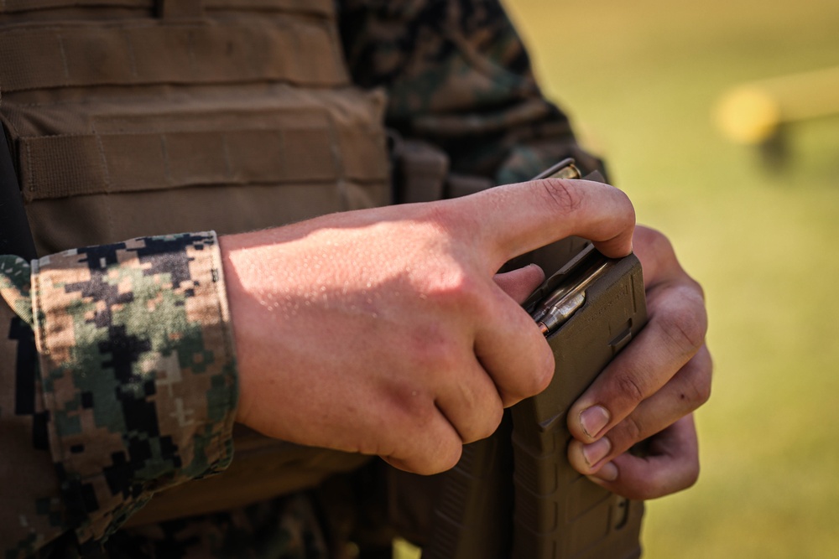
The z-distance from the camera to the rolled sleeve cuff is 46.4 centimetres.
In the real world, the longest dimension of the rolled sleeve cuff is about 11.5 centimetres.
